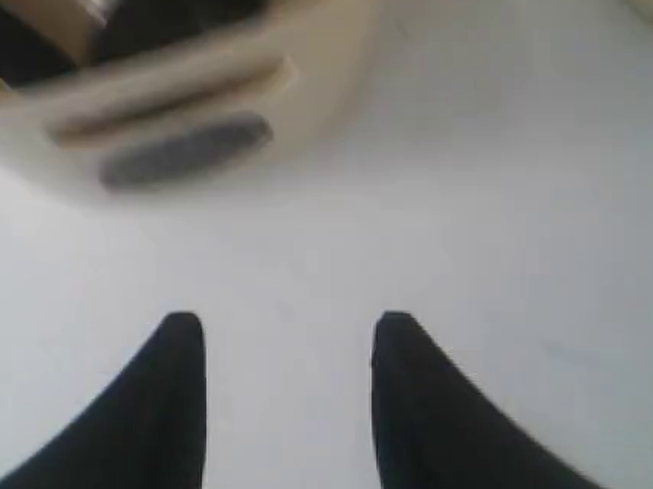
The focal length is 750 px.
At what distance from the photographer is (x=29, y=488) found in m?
0.07

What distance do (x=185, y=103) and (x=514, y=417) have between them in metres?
0.17

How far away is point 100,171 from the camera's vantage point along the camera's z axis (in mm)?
262

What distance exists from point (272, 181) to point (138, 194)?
59 mm

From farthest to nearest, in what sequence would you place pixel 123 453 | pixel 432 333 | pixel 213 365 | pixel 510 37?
pixel 510 37, pixel 213 365, pixel 432 333, pixel 123 453

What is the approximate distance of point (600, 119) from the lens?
1.092 feet

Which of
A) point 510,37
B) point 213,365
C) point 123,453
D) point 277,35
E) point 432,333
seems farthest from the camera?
point 510,37

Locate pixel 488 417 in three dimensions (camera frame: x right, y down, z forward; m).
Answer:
(0.018, 0.020, 0.090)

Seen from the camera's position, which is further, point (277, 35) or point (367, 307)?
point (367, 307)

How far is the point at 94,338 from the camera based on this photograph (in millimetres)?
310

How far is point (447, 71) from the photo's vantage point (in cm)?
34.0

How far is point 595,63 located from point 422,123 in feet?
0.27

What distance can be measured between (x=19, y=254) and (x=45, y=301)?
0.081 feet

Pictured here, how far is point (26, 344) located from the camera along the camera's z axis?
12.18 inches

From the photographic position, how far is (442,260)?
317 millimetres

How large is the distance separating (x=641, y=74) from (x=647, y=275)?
9.1 centimetres

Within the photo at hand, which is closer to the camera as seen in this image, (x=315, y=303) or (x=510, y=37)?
(x=315, y=303)

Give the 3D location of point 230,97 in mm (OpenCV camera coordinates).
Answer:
(-31, -48, 239)

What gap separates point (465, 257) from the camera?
1.042ft

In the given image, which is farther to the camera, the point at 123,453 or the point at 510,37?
the point at 510,37

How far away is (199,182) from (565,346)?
16.3 centimetres

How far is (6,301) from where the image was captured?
1.031 ft

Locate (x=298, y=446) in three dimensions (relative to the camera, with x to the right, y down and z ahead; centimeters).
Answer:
(-1.1, 7.7, 30.0)
